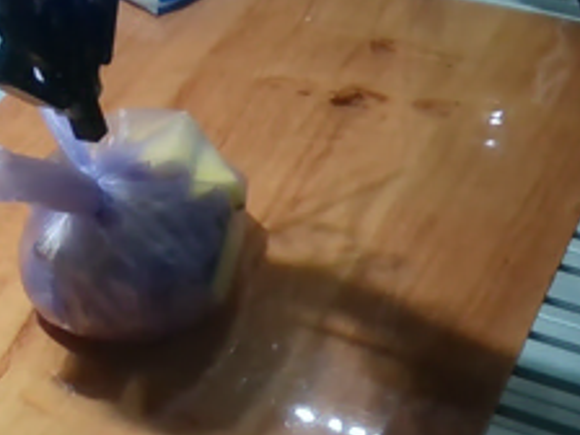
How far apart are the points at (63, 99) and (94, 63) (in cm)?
3.9
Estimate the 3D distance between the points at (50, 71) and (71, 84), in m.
0.016
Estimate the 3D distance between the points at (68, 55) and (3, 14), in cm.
5.2
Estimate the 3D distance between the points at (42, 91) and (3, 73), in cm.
3.4
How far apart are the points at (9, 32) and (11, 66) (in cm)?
2.3
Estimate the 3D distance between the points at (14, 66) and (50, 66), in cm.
4.6
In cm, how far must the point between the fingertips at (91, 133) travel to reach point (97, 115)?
1.7
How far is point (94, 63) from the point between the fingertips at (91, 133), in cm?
5.4
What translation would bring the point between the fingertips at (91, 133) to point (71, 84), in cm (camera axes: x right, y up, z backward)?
-0.8, 2.3, 5.0
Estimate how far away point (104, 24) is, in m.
0.813
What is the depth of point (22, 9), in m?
0.743
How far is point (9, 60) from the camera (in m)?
0.753
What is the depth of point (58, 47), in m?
0.771
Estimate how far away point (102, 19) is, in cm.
81.3
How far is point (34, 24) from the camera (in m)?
0.755
